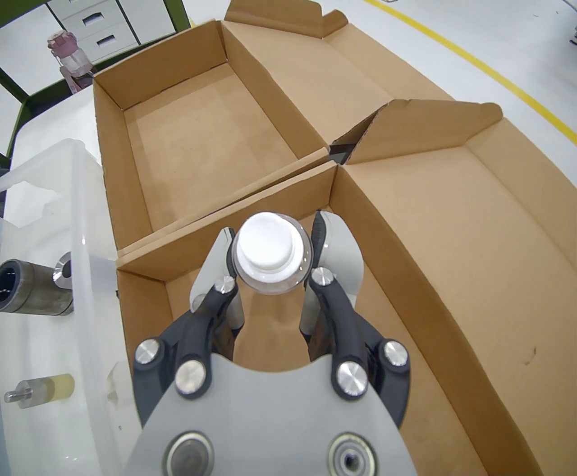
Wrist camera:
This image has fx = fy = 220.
Depth estimate for the spot at (419, 310), please. Use centimetres.
Answer: 16.2
Depth estimate for the open cardboard box at (451, 253), please. Use centimetres.
Answer: 16.0
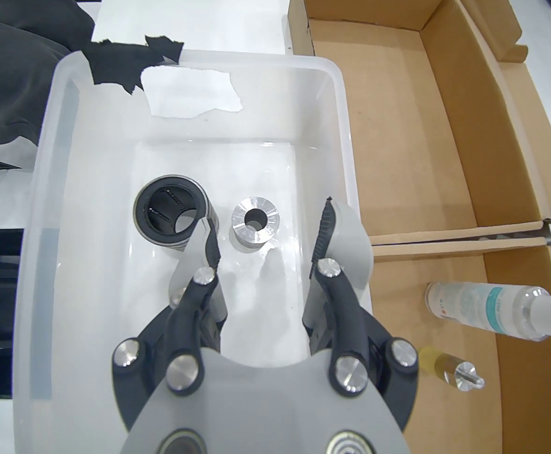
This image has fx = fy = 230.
Depth estimate for the spot at (436, 346), please. Use centimetres.
Answer: 23.0
Depth estimate for the silver metal bushing at (256, 223), please. Use centimetres.
Answer: 19.7
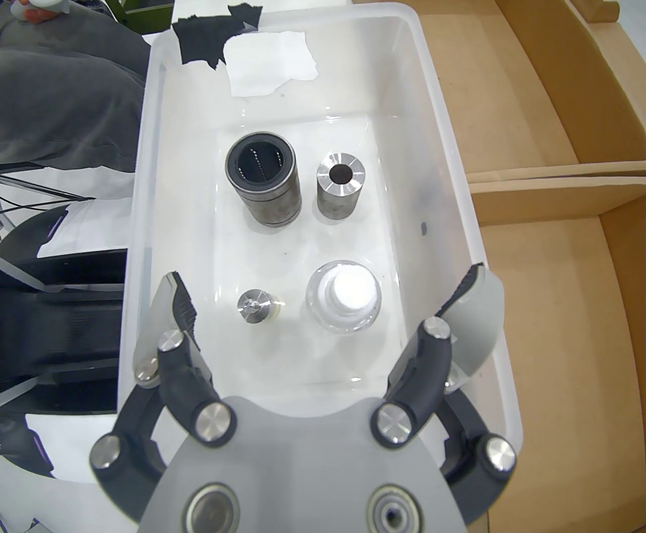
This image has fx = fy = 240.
Depth estimate for the spot at (347, 343), please. Use centimetres.
Answer: 21.2
Depth estimate for the spot at (494, 157), please. Use centimetres.
Answer: 24.2
